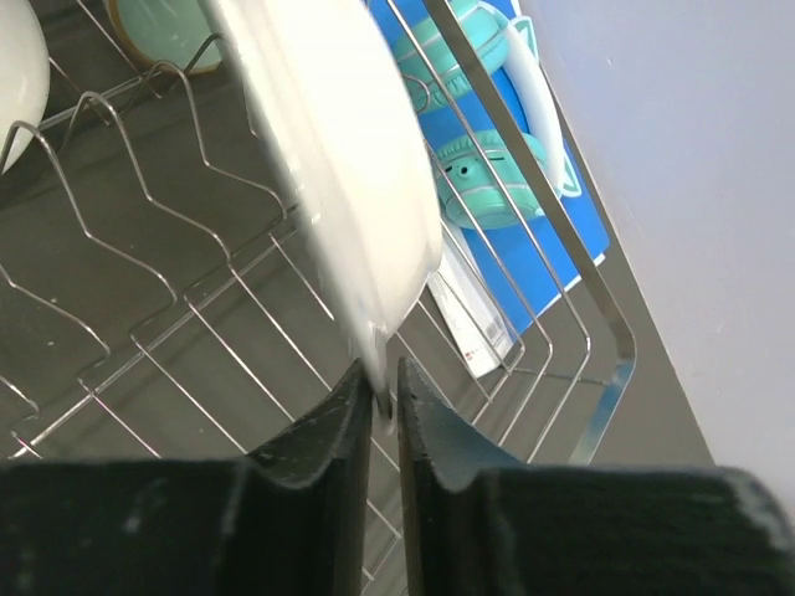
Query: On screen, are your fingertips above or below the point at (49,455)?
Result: above
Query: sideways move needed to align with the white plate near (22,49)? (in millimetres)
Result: 138 mm to the left
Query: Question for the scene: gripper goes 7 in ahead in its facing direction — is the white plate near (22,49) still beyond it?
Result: no
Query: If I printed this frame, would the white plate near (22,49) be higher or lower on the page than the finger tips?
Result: higher
